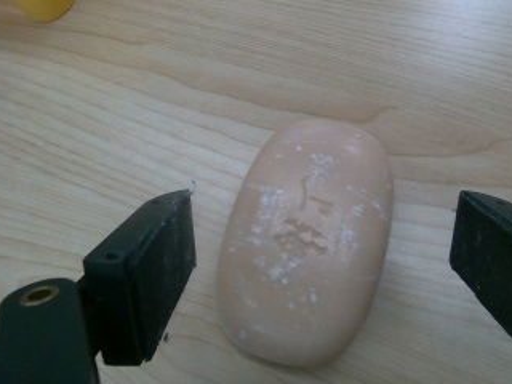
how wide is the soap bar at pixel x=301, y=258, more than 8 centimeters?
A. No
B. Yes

A

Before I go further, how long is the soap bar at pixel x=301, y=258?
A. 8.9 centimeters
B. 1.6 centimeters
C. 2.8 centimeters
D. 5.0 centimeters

A

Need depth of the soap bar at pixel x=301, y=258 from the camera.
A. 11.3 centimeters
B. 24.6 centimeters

A

